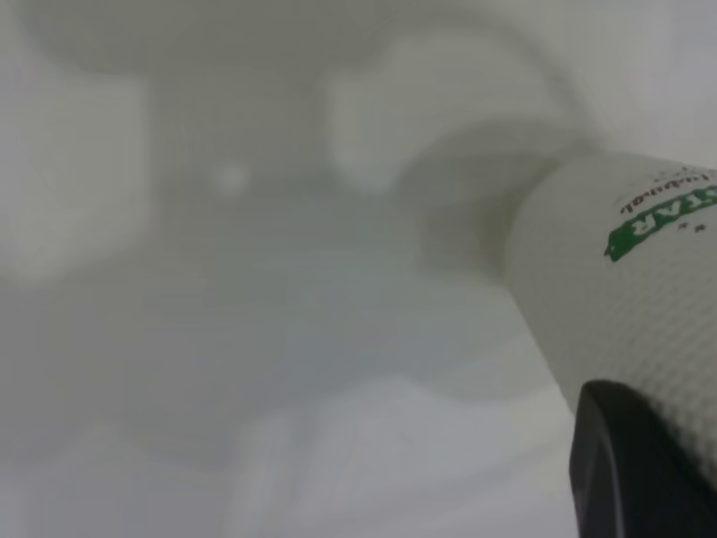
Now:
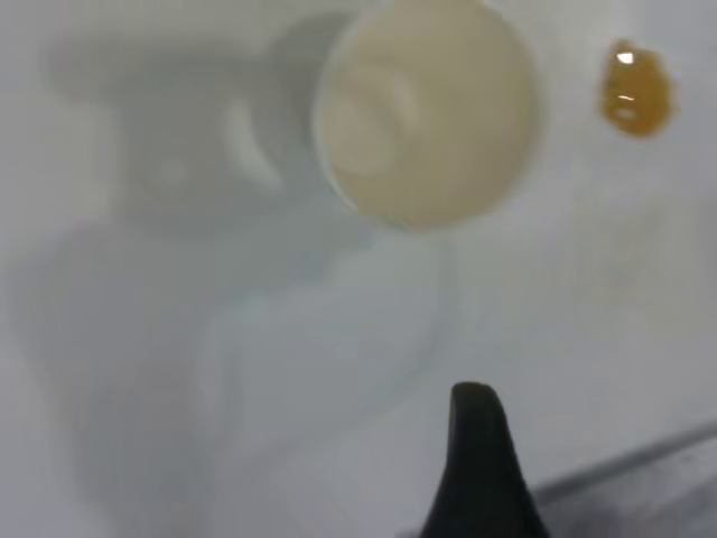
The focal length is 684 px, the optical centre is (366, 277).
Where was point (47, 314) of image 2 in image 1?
out of view
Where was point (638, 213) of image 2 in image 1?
out of view
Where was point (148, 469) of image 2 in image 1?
out of view
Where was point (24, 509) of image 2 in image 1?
out of view
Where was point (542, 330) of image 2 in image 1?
out of view
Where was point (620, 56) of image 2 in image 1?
out of view
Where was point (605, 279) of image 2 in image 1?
out of view
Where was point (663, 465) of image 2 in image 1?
out of view
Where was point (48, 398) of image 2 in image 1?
out of view
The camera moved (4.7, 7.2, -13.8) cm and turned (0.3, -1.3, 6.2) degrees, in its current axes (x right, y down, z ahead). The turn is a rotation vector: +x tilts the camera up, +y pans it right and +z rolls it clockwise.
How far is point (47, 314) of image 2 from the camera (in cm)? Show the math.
In image 1: out of view, so can't triangulate
Depth by eye ≈ 33.8 cm
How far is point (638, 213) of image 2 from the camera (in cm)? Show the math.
In image 1: out of view, so can't triangulate
Depth by eye ≈ 40.4 cm
